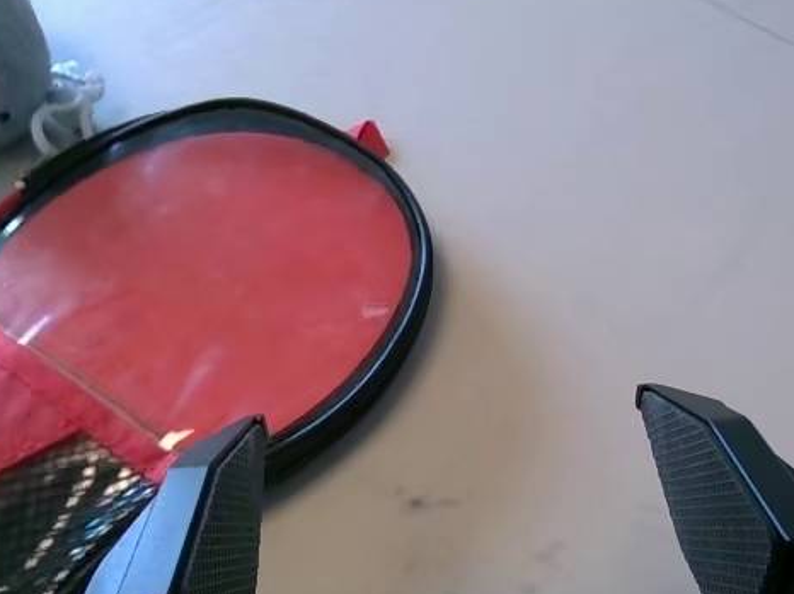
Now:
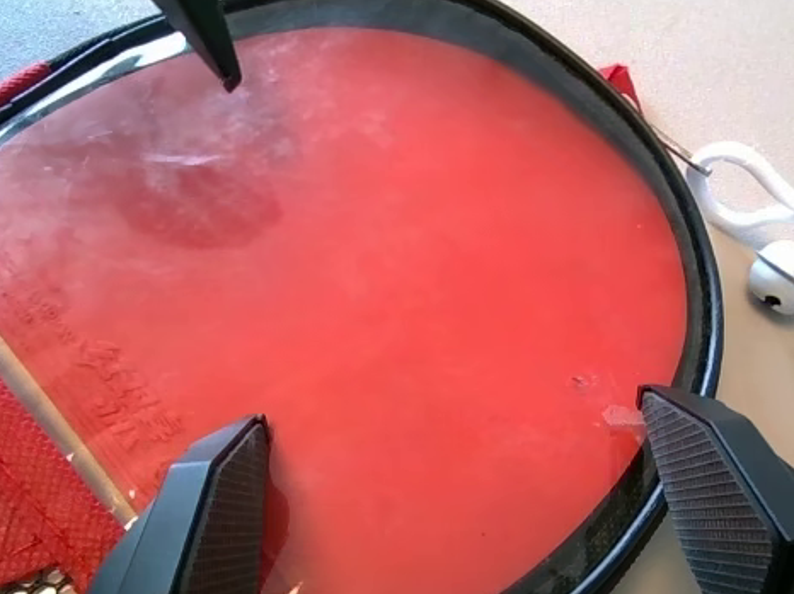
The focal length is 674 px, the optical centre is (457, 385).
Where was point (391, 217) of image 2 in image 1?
[264, 227]
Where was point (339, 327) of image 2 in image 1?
[245, 288]
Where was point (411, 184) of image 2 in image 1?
[272, 208]
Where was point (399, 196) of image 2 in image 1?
[267, 215]
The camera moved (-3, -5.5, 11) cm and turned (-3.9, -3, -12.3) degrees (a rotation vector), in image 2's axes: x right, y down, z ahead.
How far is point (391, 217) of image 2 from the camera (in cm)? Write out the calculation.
In image 1: (264, 227)
Lens distortion: small
Corrected for the turn = (264, 227) rotated by (3.9, 3, 12.3) degrees = (341, 146)
Parallax in y = 146 − 217 = -71 px
Pixels from centre = 146 − 385 = -239 px
Depth = (focal length × move down − pixels from centre × move ahead) / parallax = (674 × (-5.5) − (-239) × 11) / (-71) = (-3707 − (-2629)) / (-71) = -1078 / (-71) = 15.2 cm
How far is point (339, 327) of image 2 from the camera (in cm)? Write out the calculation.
In image 1: (245, 288)
Lens distortion: small
Corrected for the turn = (245, 288) rotated by (3.9, 3, 12.3) degrees = (310, 203)
Parallax in y = 203 − 327 = -124 px
Pixels from centre = 203 − 385 = -182 px
Depth = (focal length × move down − pixels from centre × move ahead) / parallax = (674 × (-5.5) − (-182) × 11) / (-124) = (-3707 − (-2002)) / (-124) = -1705 / (-124) = 13.8 cm
